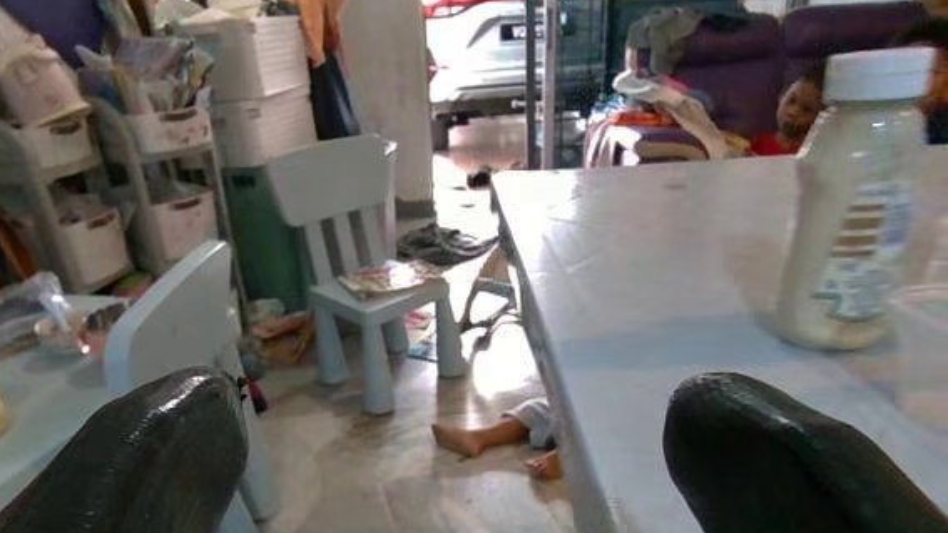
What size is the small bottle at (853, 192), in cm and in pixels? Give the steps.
True size: about 13.9 cm
Opposite edges: (827, 347), (877, 51)
Size in pixels = sqrt((877 - 827)^2 + (347 - 51)^2) = 300 px
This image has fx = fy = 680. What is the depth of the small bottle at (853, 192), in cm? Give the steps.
Depth = focal length * true size / size in pixels = 680 * 13.9 / 300 = 31.5 cm
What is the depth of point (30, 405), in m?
0.935
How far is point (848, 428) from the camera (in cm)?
7.5
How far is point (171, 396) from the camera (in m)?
0.082
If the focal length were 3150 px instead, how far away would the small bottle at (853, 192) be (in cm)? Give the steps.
Depth = focal length * true size / size in pixels = 3150 * 13.9 / 300 = 145.9 cm
